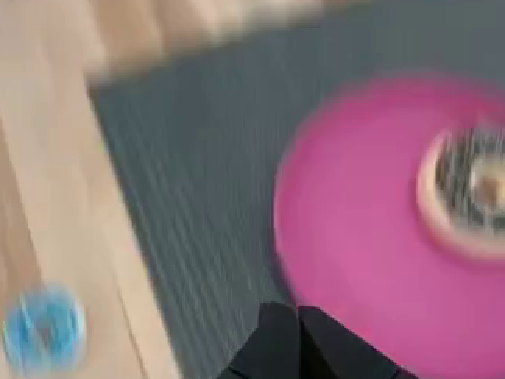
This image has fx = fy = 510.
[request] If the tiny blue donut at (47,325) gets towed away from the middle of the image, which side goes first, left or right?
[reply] left
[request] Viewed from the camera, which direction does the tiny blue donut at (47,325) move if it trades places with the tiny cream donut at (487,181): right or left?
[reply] right
